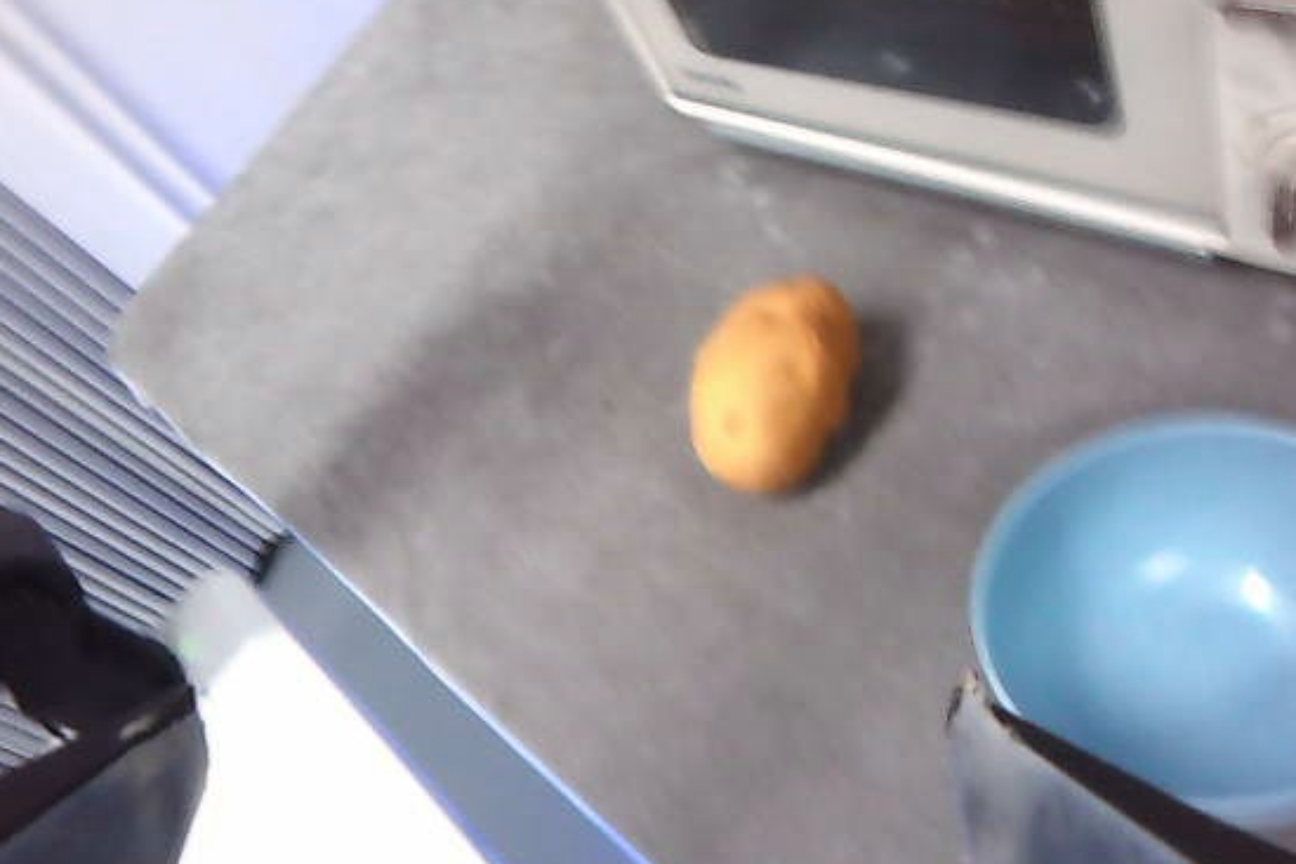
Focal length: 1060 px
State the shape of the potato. It is roughly oval.
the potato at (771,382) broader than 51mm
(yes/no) Yes
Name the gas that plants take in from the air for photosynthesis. Carbon dioxide
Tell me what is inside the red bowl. The bowl is blue, not red, and the part in view looks empty.
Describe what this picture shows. A potato sits on a grey countertop near a blue bowl and a light-coloured appliance with a dark panel, with two gripper fingers at the lower edge.
